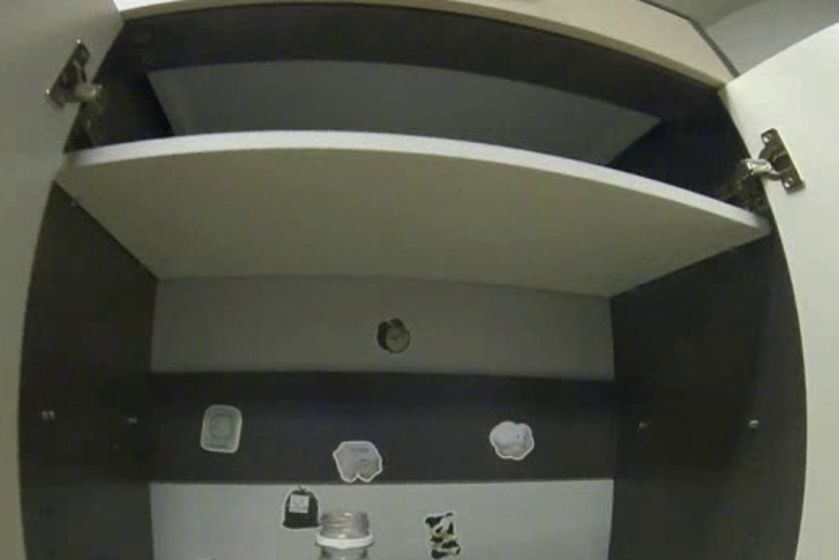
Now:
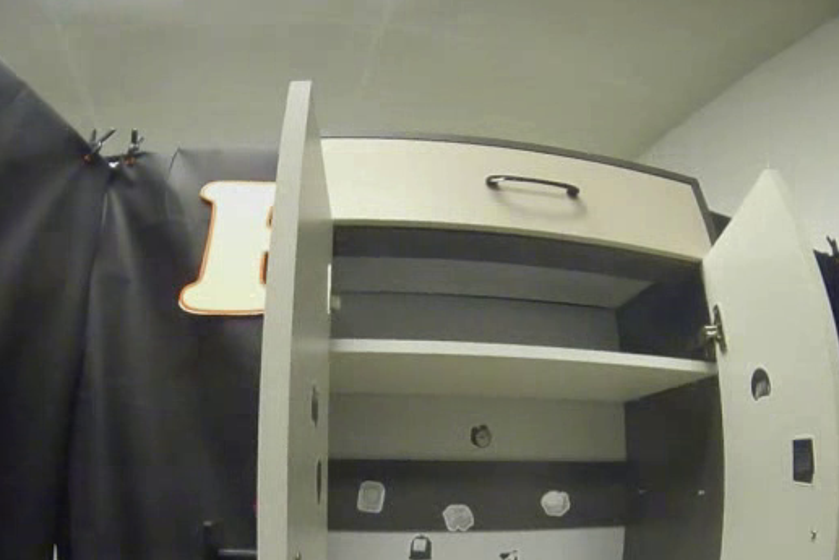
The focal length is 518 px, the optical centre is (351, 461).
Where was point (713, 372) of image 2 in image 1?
[769, 229]
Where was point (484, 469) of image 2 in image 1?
[398, 388]
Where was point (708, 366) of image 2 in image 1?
[759, 219]
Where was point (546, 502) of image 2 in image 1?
[497, 439]
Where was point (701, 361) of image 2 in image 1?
[747, 211]
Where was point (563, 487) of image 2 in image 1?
[523, 417]
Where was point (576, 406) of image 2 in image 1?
[539, 299]
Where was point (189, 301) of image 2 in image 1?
hidden
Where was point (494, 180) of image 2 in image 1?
out of view
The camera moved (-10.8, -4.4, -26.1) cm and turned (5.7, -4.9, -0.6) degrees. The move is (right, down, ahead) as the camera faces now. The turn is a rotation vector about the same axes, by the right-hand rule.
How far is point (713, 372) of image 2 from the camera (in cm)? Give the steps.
Match in image 1: (769, 229)
Lens distortion: too large to triangulate
Estimated depth ≈ 50.2 cm
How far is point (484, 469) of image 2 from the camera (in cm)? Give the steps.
Match in image 1: (398, 388)
Lens distortion: too large to triangulate
Estimated depth ≈ 74.4 cm
